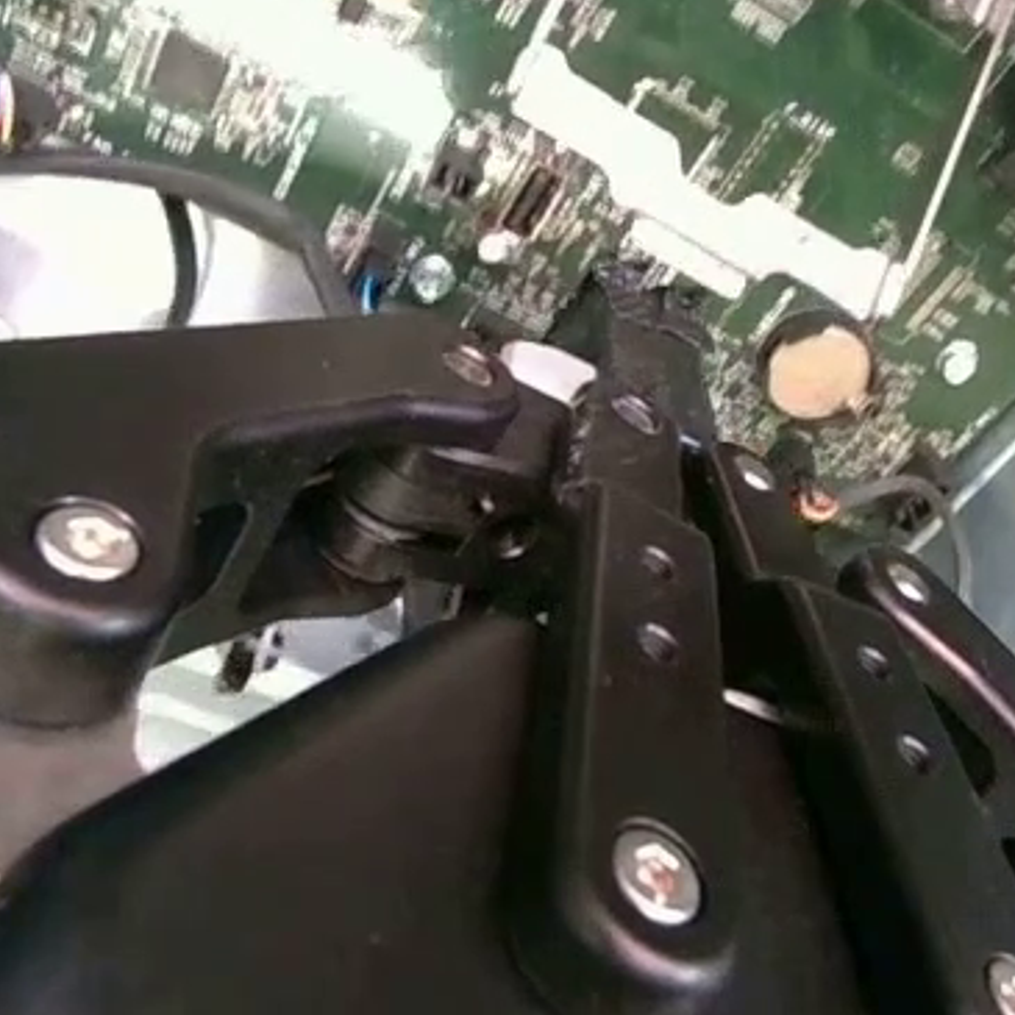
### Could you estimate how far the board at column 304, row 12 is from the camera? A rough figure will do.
7in

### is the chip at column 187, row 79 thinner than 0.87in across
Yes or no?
Yes

